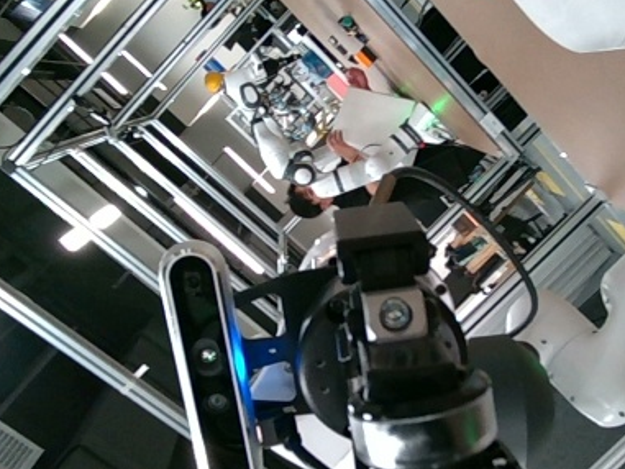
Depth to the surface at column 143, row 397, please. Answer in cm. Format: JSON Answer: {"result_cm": 158.8}
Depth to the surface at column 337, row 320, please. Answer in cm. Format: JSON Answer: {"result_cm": 32.3}
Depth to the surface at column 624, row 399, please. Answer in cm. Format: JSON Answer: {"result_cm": 84.6}
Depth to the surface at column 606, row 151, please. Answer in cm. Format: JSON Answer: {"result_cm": 123.4}
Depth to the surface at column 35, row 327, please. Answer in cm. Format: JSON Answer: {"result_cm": 149.8}
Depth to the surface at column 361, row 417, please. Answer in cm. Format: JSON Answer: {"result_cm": 26.4}
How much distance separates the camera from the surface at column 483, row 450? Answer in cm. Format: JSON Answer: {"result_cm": 26.9}
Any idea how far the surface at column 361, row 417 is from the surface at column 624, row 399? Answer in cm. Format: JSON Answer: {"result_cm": 73.8}
